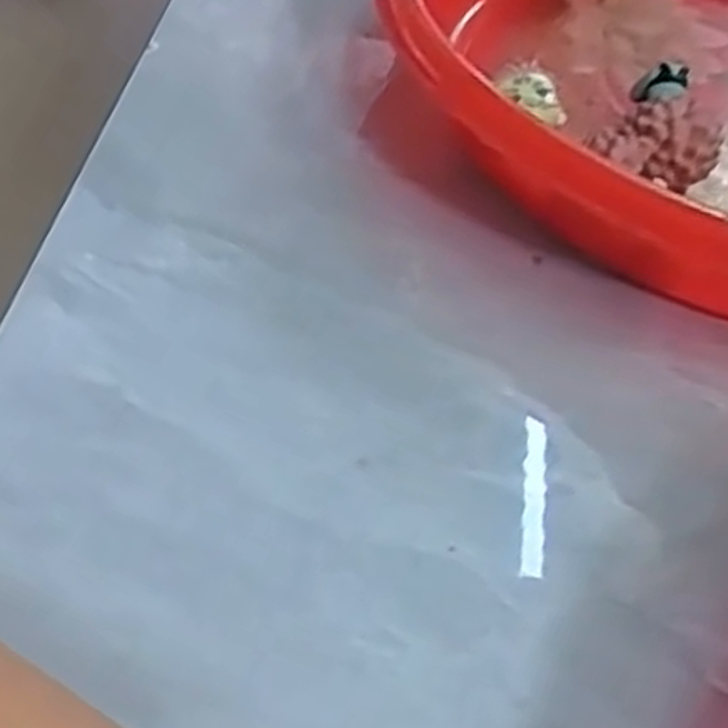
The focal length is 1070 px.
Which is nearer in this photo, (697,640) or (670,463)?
(697,640)

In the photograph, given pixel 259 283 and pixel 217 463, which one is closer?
pixel 217 463

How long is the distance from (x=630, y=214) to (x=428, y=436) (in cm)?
5.5

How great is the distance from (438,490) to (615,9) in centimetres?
17.2

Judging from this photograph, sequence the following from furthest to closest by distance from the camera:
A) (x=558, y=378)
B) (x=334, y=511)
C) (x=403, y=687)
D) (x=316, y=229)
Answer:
(x=316, y=229) > (x=558, y=378) > (x=334, y=511) > (x=403, y=687)

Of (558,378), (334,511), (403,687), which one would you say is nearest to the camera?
(403,687)

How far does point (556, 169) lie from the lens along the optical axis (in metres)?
0.20

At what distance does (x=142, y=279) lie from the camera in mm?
208

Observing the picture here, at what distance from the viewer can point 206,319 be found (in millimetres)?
203

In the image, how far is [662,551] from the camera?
172mm

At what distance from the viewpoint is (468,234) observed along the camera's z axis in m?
0.23

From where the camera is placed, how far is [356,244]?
0.728 feet

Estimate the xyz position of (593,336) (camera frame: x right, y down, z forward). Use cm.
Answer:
(4.4, -0.5, 21.1)

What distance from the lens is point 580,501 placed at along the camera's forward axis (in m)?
0.18

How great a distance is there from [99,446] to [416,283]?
0.237 ft

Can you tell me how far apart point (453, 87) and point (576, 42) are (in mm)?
72

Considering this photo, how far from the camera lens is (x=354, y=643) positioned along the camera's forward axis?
0.15 m

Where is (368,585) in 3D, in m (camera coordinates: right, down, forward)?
(0.001, 0.034, 0.162)

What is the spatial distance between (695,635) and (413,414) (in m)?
0.06

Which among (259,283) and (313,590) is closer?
(313,590)

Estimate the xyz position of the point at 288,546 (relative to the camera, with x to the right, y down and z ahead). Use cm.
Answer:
(-1.2, 2.9, 16.7)

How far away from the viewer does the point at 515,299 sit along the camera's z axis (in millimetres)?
215

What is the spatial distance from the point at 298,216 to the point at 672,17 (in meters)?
0.13
